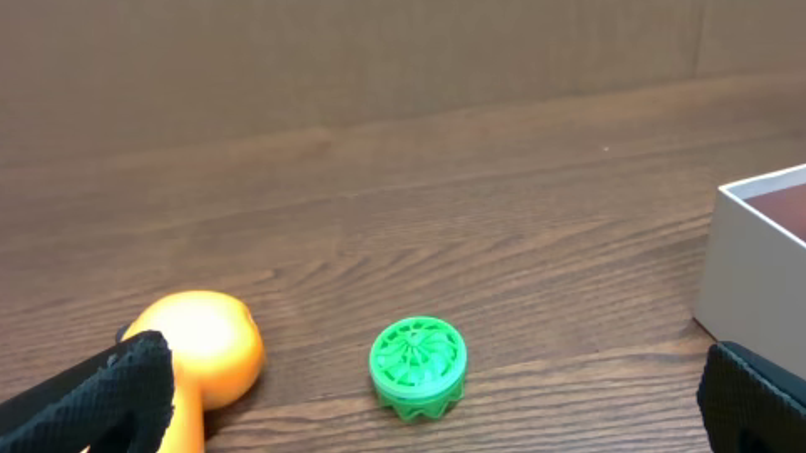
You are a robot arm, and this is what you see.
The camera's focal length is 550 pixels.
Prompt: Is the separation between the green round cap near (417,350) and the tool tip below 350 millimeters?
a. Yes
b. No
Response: a

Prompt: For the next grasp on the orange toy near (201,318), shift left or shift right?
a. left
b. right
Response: a

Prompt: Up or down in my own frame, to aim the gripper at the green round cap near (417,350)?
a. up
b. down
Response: b

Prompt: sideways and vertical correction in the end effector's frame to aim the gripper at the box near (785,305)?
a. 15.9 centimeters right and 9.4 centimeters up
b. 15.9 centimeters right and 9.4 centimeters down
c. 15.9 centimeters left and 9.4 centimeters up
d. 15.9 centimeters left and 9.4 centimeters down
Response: b

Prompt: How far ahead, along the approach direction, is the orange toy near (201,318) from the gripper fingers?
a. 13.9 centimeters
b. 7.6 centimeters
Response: a

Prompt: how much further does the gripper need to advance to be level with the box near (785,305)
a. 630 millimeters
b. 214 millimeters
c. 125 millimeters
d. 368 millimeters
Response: c

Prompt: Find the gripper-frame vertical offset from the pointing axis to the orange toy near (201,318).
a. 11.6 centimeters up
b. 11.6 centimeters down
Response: b

